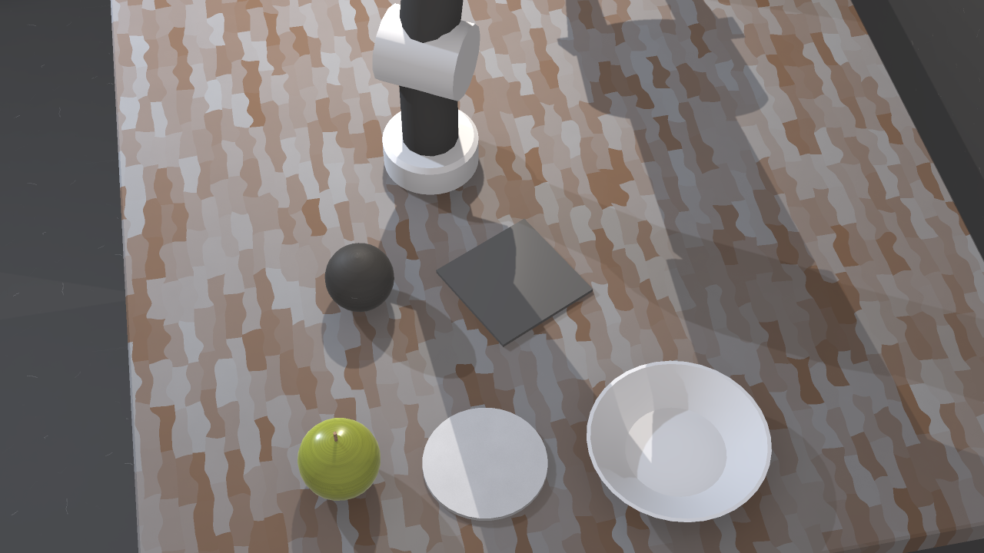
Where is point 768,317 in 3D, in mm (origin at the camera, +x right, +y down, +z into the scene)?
(230, 34, 1155)

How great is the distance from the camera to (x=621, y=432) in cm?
108.2

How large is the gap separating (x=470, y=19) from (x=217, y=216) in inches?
13.07

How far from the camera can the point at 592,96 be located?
4.278 ft

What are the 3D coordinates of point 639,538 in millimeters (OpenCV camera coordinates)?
(110, 195, 1035)

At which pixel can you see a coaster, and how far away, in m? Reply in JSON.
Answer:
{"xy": [484, 464], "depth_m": 1.067}

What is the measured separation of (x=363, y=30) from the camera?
4.444 feet

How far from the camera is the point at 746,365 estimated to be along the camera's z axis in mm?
1127

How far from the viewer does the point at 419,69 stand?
111.9cm

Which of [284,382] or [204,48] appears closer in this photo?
[284,382]

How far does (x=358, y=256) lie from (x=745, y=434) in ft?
1.10

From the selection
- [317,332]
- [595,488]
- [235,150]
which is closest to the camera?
[595,488]

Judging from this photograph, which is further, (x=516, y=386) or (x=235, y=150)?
(x=235, y=150)

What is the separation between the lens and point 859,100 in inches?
51.31

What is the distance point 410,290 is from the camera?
1.17 meters

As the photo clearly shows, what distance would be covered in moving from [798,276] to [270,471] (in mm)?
470

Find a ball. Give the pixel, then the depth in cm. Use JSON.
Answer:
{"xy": [359, 277], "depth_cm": 111.4}

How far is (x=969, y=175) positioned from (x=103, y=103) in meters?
1.39

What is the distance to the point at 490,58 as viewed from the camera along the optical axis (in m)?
1.33
